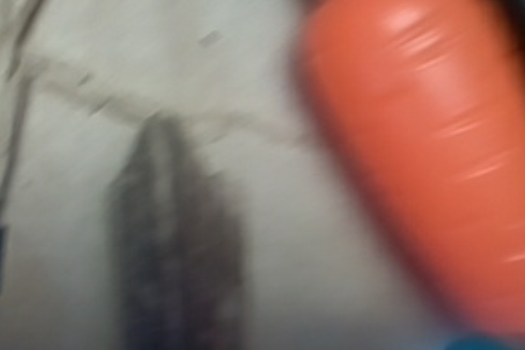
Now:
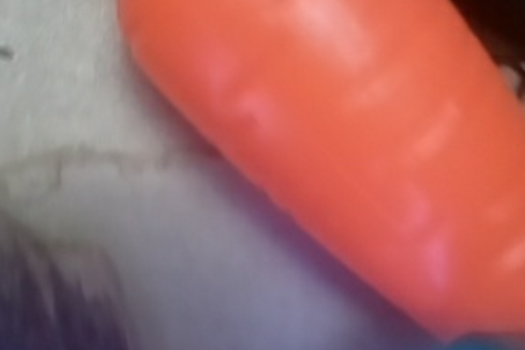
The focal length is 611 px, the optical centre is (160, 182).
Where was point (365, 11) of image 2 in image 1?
[465, 82]
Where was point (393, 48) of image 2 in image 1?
[475, 110]
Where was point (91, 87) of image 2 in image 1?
[263, 77]
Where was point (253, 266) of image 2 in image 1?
[337, 227]
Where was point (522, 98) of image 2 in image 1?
out of view
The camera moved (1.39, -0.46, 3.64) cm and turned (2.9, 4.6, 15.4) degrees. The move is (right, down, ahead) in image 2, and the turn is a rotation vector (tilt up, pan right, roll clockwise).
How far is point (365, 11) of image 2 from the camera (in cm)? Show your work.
In image 1: (465, 82)
Lens distortion: too large to triangulate
Depth: about 5.9 cm
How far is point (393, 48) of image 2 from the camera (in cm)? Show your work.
In image 1: (475, 110)
Lens distortion: too large to triangulate
Depth: about 5.9 cm
